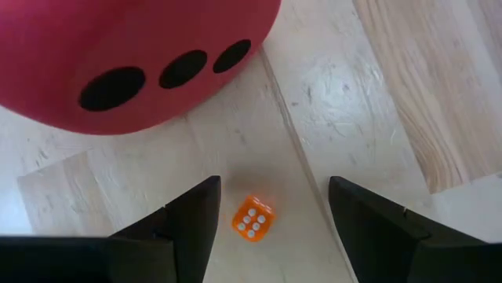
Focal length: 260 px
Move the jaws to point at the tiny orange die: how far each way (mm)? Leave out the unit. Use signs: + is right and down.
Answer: [-10, 13]
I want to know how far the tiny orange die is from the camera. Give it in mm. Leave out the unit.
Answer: 109
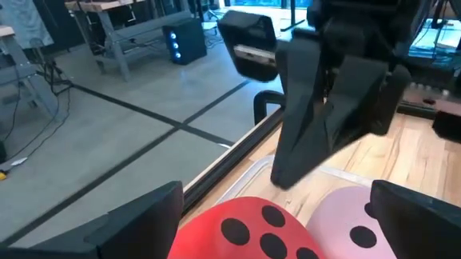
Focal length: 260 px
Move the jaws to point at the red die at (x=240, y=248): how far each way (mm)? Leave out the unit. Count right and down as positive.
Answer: [-18, 38]
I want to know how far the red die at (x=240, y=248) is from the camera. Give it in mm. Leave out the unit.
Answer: 131
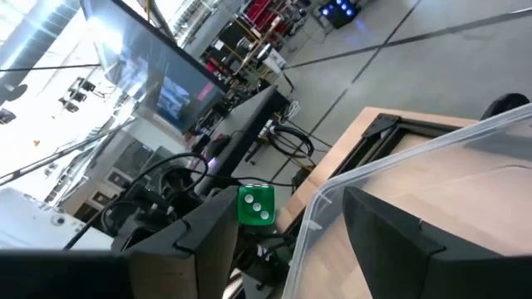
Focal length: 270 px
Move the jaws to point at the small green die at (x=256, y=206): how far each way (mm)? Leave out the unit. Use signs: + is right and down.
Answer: [-14, 2]
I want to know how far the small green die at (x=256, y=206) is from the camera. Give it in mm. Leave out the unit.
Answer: 106
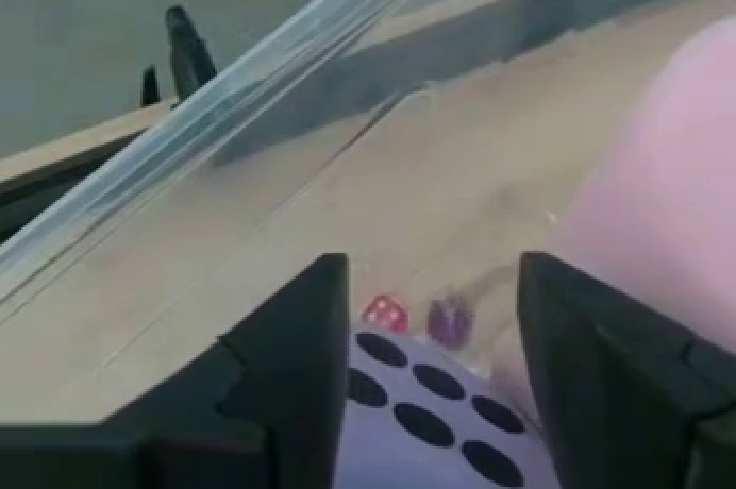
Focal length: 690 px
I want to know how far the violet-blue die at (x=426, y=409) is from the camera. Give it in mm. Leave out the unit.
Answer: 182
